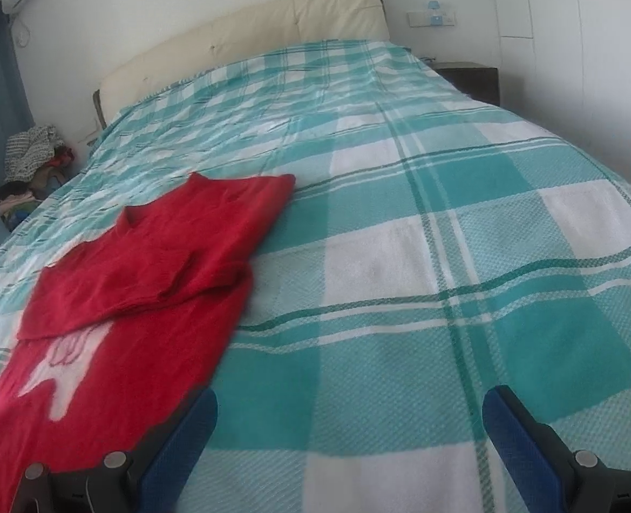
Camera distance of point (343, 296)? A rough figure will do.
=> 22 cm.
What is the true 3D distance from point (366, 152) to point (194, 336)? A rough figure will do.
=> 28 cm.
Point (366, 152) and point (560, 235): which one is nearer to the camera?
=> Point (560, 235).
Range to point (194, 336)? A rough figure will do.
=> 21 cm.
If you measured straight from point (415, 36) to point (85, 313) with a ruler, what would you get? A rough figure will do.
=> 187 cm.
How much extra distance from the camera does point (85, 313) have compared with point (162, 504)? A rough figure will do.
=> 22 cm.
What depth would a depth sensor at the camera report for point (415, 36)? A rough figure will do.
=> 145 cm.
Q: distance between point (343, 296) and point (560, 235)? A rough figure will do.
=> 16 cm.
